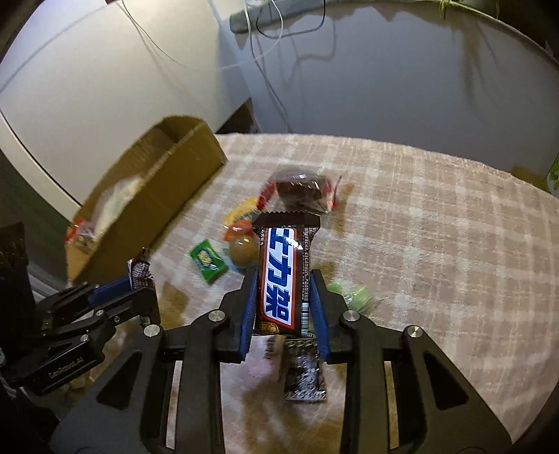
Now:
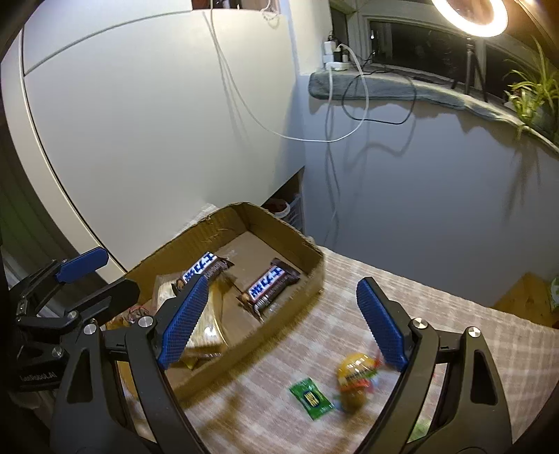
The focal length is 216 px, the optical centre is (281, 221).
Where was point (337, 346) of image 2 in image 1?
[234, 202]
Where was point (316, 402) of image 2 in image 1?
[209, 260]
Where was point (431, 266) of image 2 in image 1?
hidden
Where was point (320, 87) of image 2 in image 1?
[239, 23]
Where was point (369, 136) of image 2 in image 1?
[297, 50]
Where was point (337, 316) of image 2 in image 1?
[236, 177]
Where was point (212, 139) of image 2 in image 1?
[146, 91]
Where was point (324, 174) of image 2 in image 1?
[269, 99]
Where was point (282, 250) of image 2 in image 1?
hidden
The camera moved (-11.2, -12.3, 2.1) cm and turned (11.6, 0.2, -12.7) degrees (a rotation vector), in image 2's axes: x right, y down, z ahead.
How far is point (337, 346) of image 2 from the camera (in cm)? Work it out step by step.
Match in image 1: (234, 202)
Lens distortion: too large to triangulate
Depth by eye ≈ 20.2 cm
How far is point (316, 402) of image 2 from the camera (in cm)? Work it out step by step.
Match in image 1: (209, 260)
Lens distortion: too large to triangulate
Depth by eye ≈ 15.6 cm
